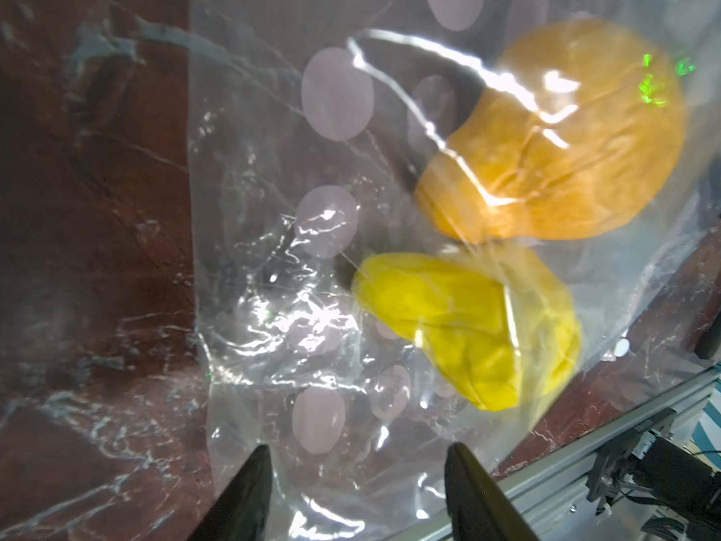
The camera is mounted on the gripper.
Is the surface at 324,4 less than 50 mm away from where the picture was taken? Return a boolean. false
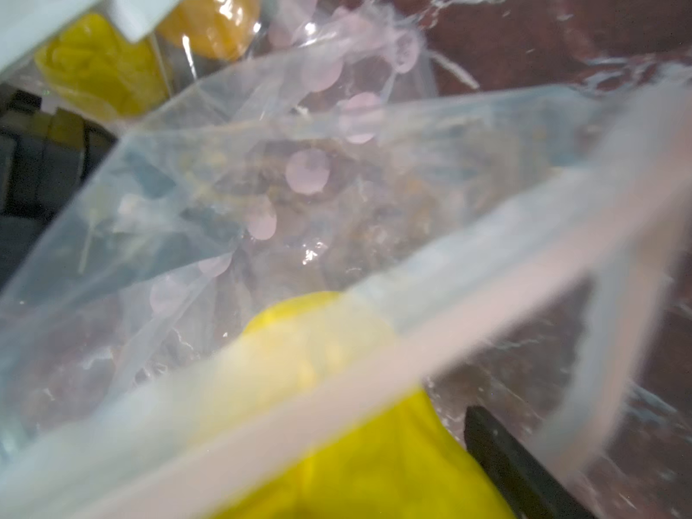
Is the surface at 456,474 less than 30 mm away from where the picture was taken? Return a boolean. false
